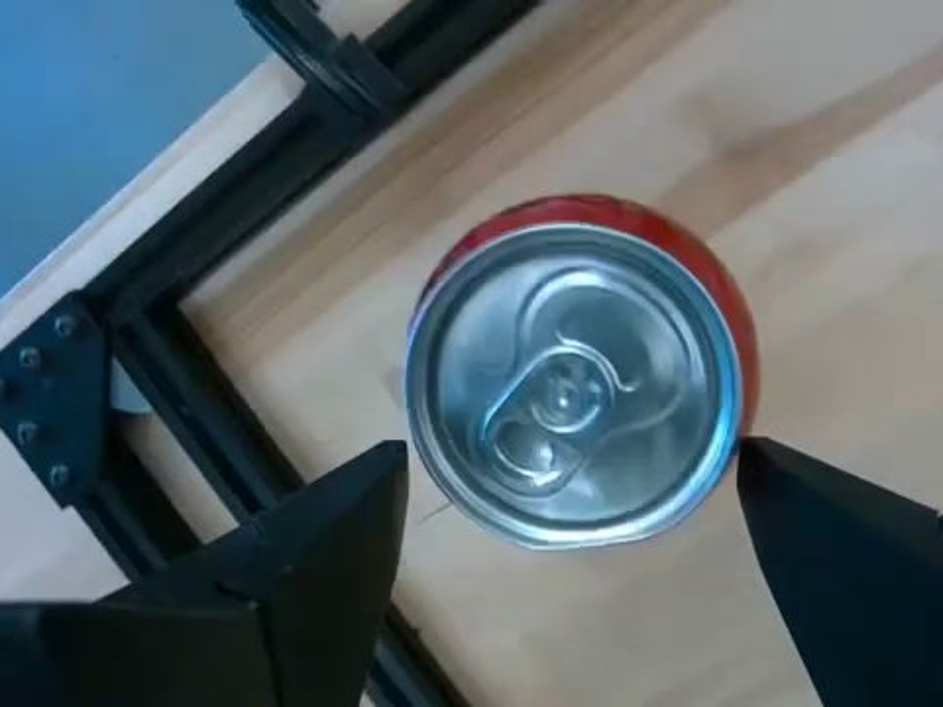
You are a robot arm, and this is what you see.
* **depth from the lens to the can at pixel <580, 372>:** 10.7 cm.
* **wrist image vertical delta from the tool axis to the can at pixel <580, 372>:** 1.7 cm up.
